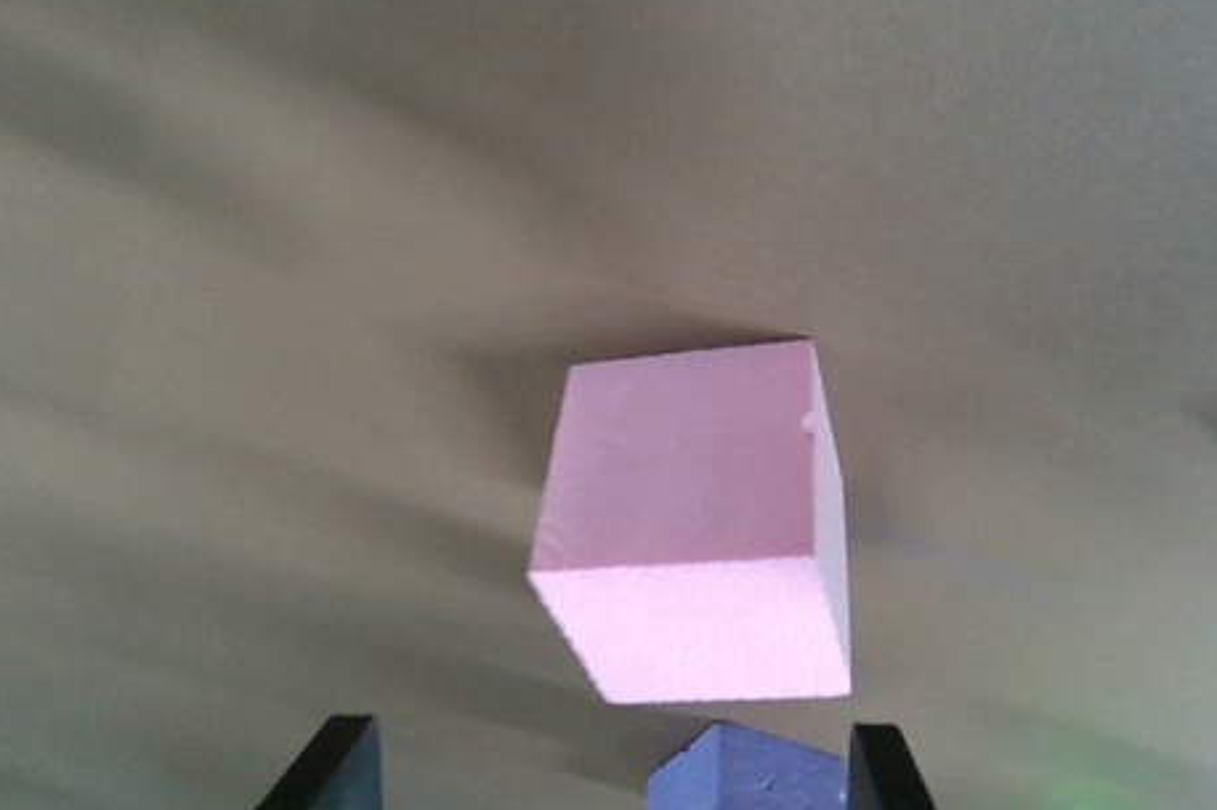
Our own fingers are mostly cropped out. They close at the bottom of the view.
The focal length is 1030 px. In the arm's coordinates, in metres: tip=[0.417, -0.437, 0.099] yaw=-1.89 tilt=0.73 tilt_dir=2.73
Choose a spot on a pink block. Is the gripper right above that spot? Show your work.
Pink block: at (697, 564)
Going straight down, the gripper lands at: (668, 322)
Gap right in the picture ≈ 0.010 m
Gap up in the picture ≈ -0.009 m
Picture right, in the arm's axes = (cos(yaw), sin(yaw)) = (cos(-1.89), sin(-1.89)) = (-0.314, -0.949)
Picture up, in the arm's axes = (-sin(yaw), cos(yaw)) = (0.949, -0.314)
Move = gap right × picture right + gap up × picture up = 0.010 × (-0.314, -0.949) + (-0.009) × (0.949, -0.314) = (-0.012, -0.007) m
Target = tip + move = (0.417, -0.437) + (-0.012, -0.007) = (0.405, -0.444) m
Length of the move = √((-0.012)² + (-0.007)²) = 0.014 m
Lined up (within 0.02 m)? 0.014 < 0.02, so yes
